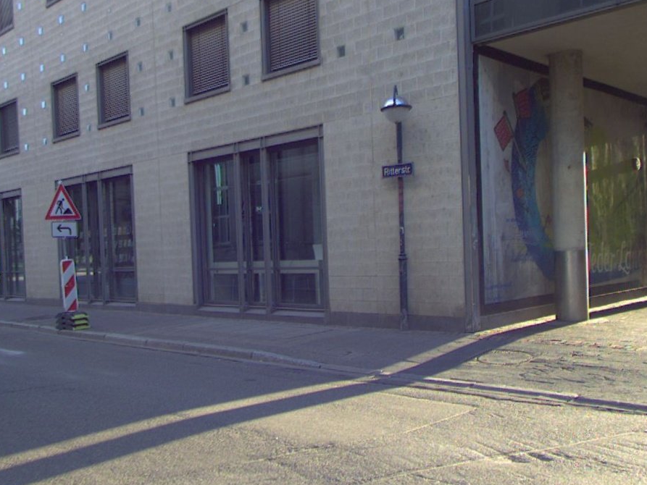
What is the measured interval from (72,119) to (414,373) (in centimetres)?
1368

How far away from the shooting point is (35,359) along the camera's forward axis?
10.3 m

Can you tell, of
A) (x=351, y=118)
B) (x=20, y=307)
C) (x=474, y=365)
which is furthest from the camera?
(x=20, y=307)

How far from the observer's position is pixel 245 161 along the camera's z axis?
14469 millimetres

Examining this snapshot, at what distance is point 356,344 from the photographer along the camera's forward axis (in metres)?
10.5

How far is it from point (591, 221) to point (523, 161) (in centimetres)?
281

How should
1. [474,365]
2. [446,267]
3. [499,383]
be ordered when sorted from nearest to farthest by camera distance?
1. [499,383]
2. [474,365]
3. [446,267]

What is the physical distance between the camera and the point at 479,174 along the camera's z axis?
11.1m

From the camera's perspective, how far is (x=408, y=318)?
11558 millimetres

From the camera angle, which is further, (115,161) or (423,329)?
(115,161)

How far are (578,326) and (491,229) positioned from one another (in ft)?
6.03

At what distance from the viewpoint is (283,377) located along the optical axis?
8597 millimetres

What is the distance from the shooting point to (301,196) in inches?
886

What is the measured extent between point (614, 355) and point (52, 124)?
51.7 feet

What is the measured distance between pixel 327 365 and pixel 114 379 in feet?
9.09

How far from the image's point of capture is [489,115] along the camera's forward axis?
11371 millimetres

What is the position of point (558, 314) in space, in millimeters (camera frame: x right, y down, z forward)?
(3990, 1193, 12845)

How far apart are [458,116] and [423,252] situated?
204 cm

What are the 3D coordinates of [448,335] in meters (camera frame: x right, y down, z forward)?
(1.77, 1.30, 10.62)

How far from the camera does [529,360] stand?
901 centimetres

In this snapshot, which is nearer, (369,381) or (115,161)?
(369,381)

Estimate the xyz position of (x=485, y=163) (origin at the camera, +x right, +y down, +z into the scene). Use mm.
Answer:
(2384, -1130, 11200)

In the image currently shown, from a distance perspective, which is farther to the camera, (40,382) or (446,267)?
(446,267)
